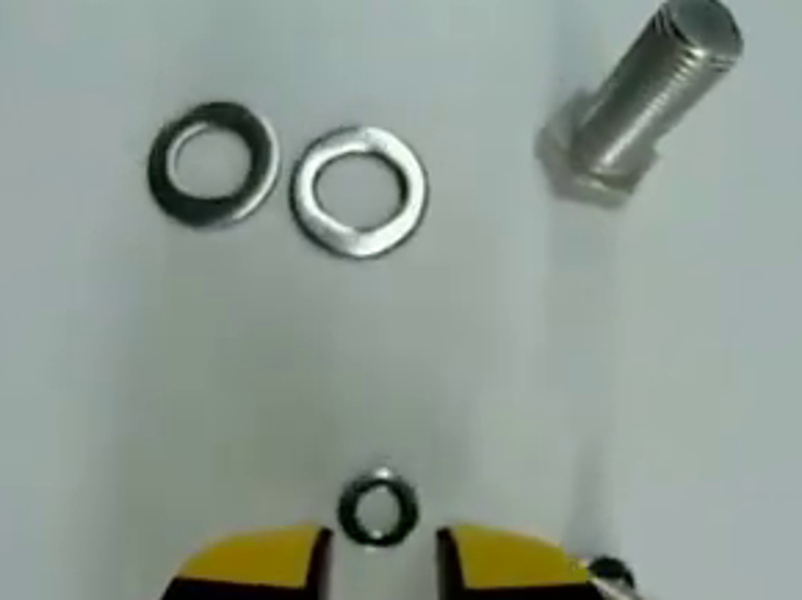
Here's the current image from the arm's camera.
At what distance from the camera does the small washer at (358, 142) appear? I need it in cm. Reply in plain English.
The estimated depth of the small washer at (358, 142) from the camera is 15.1cm.
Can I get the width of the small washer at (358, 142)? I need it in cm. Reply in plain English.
The width of the small washer at (358, 142) is 3.4cm.
